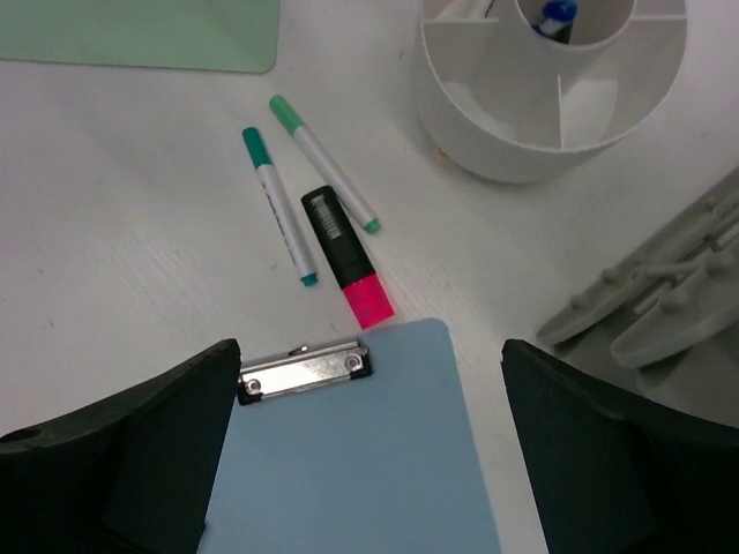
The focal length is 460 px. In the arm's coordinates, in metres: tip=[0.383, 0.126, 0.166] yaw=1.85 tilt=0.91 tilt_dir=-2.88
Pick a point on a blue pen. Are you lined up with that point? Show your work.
Blue pen: at (550, 22)
Going straight down, the gripper lands at: (367, 330)
Gap right in the picture ≈ 0.078 m
Gap up in the picture ≈ 0.133 m
Picture right, in the arm's axes = (cos(yaw), sin(yaw)) = (cos(1.85), sin(1.85)) = (-0.276, 0.961)
Picture up, in the arm's axes = (-sin(yaw), cos(yaw)) = (-0.961, -0.276)
Move = gap right × picture right + gap up × picture up = 0.078 × (-0.276, 0.961) + 0.133 × (-0.961, -0.276) = (-0.149, 0.038) m
Goal = tip + move = (0.383, 0.126) + (-0.149, 0.038) = (0.234, 0.164) m
Distance to move = √((-0.149)² + 0.038²) = 0.154 m
Lined up (within 0.02 m)? 0.154 ≥ 0.02, so no
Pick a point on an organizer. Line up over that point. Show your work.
Organizer: at (520, 104)
Going straight down, the gripper lands at: (367, 330)
Gap right in the picture ≈ 0.095 m
Gap up in the picture ≈ 0.140 m
Picture right, in the arm's axes = (cos(yaw), sin(yaw)) = (cos(1.85), sin(1.85)) = (-0.276, 0.961)
Picture up, in the arm's axes = (-sin(yaw), cos(yaw)) = (-0.961, -0.276)
Move = gap right × picture right + gap up × picture up = 0.095 × (-0.276, 0.961) + 0.140 × (-0.961, -0.276) = (-0.161, 0.053) m
Goal = tip + move = (0.383, 0.126) + (-0.161, 0.053) = (0.222, 0.179) m
Distance to move = √((-0.161)² + 0.053²) = 0.169 m
Lined up already (within 0.02 m)? 0.169 ≥ 0.02, so no
